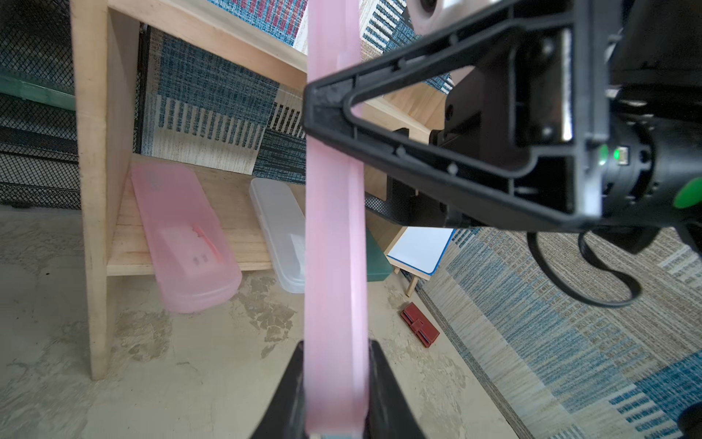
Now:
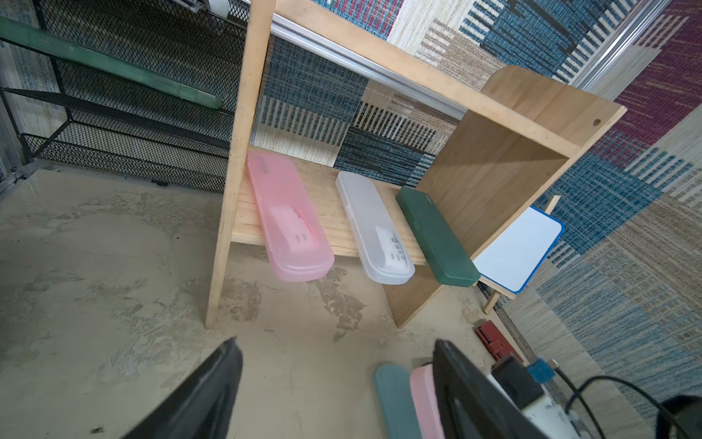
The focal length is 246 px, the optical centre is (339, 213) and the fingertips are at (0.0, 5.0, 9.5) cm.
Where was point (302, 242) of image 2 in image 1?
[202, 264]
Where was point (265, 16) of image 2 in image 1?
[95, 10]
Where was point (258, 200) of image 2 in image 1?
[144, 221]
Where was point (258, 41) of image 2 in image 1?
[93, 38]
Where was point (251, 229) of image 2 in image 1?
[135, 258]
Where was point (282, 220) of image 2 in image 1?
[176, 242]
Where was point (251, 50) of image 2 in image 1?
[83, 49]
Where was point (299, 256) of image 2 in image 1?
[197, 281]
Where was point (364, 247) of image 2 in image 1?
[278, 259]
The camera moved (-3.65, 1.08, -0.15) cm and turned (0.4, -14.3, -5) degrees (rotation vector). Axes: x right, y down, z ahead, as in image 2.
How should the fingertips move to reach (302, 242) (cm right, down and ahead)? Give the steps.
Same point in image 1: (202, 264)
Lens distortion: small
Without the rotation = (202, 264) rotated by (-0.4, 14.3, 5) degrees = (270, 252)
Parallax in x = 270 − 302 = -32 px
Pixels from centre = 270 − 339 = -69 px
Depth = (focal length × move right − pixels from centre × move ahead) / parallax = (246 × (-3.65) − (-69) × (-0.15)) / (-32) = (-897.9 − 10.35) / (-32) = -908.25 / (-32) = 28.4 cm
Right of the camera ≈ -4.3 cm
Down from the camera ≈ 3.1 cm
Offset = (right, down, depth) − fingertips = (-4.3, 3.1, 28.4) − (0.0, 5.0, 9.5) = (-4.3, -1.9, 18.9) cm
Between the fingers? no
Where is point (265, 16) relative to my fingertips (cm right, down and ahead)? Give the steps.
Same point in image 1: (95, 10)
Lens distortion: small
Without the rotation = (95, 10) rotated by (-0.4, 14.3, 5) degrees = (209, 32)
Parallax in x = 209 − 265 = -56 px
Pixels from centre = 209 − 339 = -130 px
Depth = (focal length × move right − pixels from centre × move ahead) / parallax = (246 × (-3.65) − (-130) × (-0.15)) / (-56) = (-897.9 − 19.5) / (-56) = -917.4 / (-56) = 16.4 cm
Right of the camera ≈ -4.9 cm
Down from the camera ≈ -12.3 cm
Offset = (right, down, depth) − fingertips = (-4.9, -12.3, 16.4) − (0.0, 5.0, 9.5) = (-4.9, -17.3, 6.9) cm
Between the fingers? no
